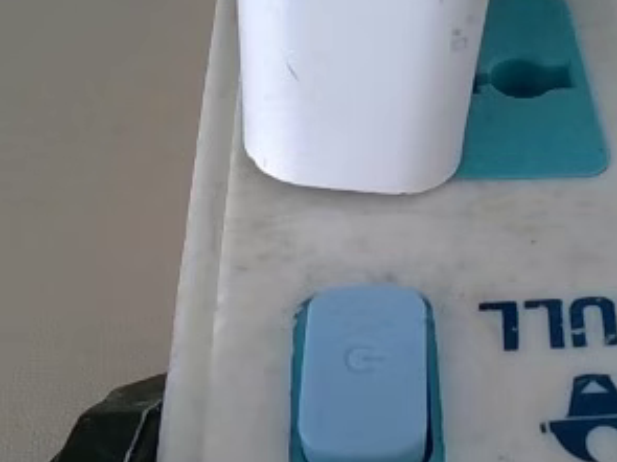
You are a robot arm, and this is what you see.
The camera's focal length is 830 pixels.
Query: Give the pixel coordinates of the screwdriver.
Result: Screwdriver not visible
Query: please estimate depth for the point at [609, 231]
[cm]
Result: About 8.4 cm
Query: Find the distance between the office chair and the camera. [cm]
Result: Office chair not found
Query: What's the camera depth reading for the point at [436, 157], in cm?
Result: About 8.6 cm
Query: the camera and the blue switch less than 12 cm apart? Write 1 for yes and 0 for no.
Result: 1
